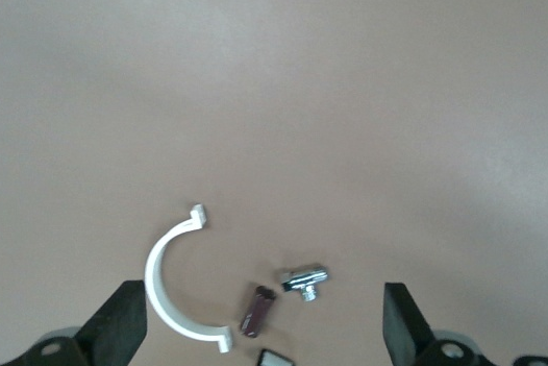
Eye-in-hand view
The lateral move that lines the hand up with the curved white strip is 150mm to the left.
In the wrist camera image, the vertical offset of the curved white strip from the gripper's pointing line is 192mm down.
